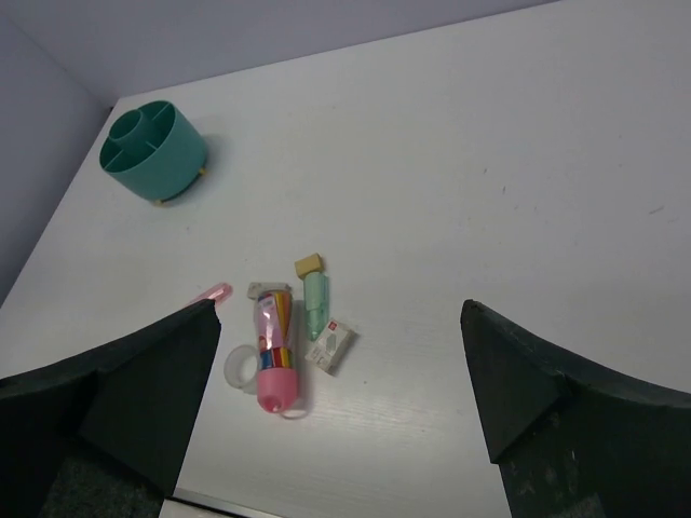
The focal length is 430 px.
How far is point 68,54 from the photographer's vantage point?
2.811 feet

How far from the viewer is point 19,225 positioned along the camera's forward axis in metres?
0.809

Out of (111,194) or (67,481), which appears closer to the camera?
(67,481)

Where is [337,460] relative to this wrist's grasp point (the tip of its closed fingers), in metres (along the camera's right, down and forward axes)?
(-0.012, 0.182, 0.265)

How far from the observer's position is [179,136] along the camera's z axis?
0.637 meters

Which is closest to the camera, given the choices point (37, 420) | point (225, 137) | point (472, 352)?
point (37, 420)

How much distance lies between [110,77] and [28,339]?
0.564 metres

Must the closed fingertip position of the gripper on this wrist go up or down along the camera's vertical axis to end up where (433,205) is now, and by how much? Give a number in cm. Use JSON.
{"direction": "up", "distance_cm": 8.0}

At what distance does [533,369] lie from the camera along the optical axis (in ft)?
0.287

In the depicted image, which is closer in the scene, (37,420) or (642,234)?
(37,420)

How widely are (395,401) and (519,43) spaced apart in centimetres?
51.0

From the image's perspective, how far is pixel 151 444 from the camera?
0.333 feet

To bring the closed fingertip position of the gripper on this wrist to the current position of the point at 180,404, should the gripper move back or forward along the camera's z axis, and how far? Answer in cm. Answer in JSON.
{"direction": "back", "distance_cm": 3.1}

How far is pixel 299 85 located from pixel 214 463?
585 millimetres

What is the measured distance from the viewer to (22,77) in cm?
82.0

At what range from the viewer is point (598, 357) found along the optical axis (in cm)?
37.4

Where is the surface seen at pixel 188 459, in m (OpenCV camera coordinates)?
(-0.187, 0.229, 0.472)

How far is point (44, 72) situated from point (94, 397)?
105.5 centimetres

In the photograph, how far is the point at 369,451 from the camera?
1.336 ft

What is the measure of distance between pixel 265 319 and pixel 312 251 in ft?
0.380

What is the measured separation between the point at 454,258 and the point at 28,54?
929 mm

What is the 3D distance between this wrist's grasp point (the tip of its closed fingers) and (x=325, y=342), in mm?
323

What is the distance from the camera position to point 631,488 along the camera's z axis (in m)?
0.061

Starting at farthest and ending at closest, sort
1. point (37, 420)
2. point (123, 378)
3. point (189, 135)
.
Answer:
point (189, 135) → point (123, 378) → point (37, 420)

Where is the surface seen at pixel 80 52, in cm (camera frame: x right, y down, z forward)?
(-55.7, -41.3, 84.9)

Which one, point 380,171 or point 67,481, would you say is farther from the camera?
point 380,171

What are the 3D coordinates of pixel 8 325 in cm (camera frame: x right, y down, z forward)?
(-58.2, 11.7, 70.3)
